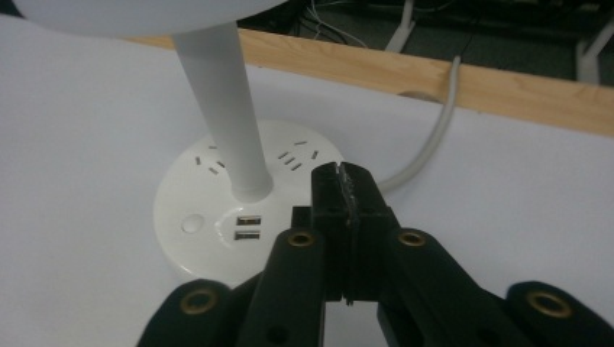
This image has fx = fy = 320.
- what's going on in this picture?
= a black gripper is held over a white table, in front of a round white base with a post, sockets and usb ports, and a pale cable running off the back edge of the table.
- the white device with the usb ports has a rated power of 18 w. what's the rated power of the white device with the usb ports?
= 18 w
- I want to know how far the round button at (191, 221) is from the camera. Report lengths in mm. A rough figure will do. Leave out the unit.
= 170
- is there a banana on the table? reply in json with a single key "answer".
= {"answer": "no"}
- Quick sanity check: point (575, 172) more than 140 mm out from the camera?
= yes
